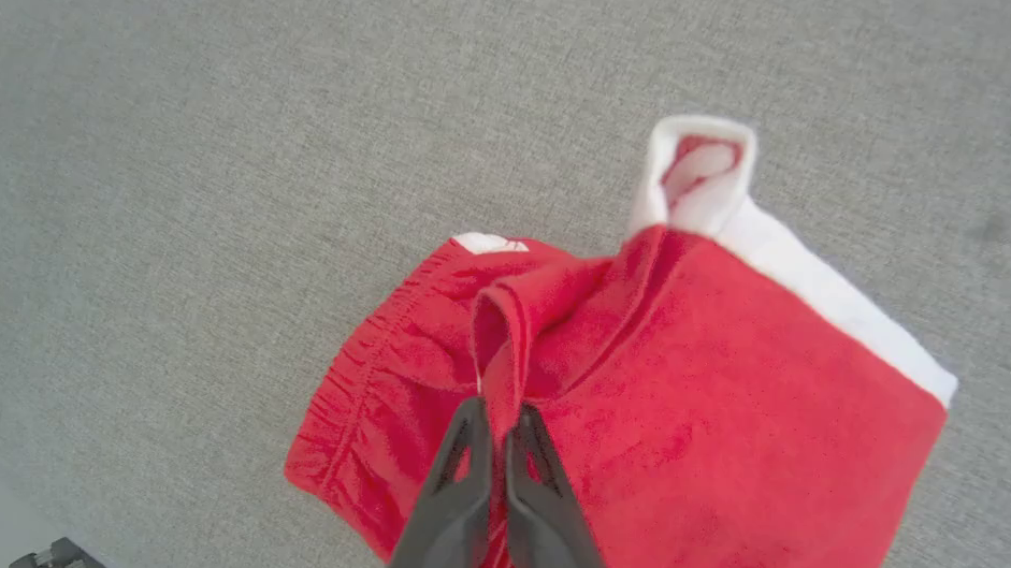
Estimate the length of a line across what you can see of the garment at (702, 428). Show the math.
Physical span: about 16.2 cm
Endpoints: (429, 257), (888, 545)
Span in the image = sqrt((888 - 429)^2 + (545 - 257)^2) = 542 px
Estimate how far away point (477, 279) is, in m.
0.167
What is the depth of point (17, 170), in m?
0.254
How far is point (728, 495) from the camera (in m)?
0.141
